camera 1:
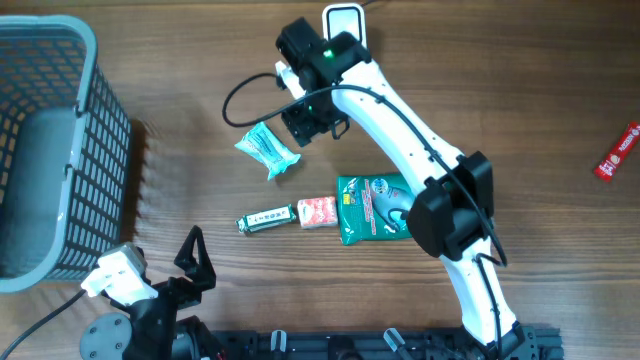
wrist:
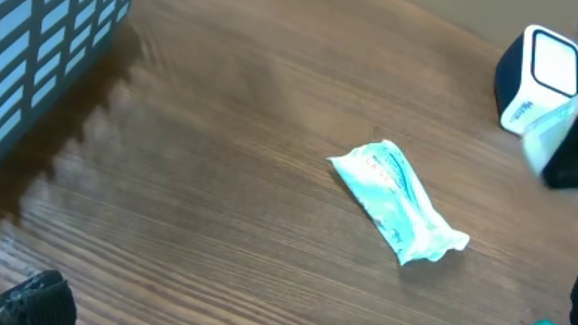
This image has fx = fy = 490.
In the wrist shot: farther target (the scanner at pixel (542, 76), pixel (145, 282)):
The scanner at pixel (542, 76)
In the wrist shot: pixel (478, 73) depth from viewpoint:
626 mm
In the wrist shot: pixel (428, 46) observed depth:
626 mm
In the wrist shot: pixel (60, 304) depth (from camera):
95 mm
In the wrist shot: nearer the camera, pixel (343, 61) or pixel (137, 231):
Pixel (137, 231)
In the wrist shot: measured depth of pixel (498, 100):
595 mm
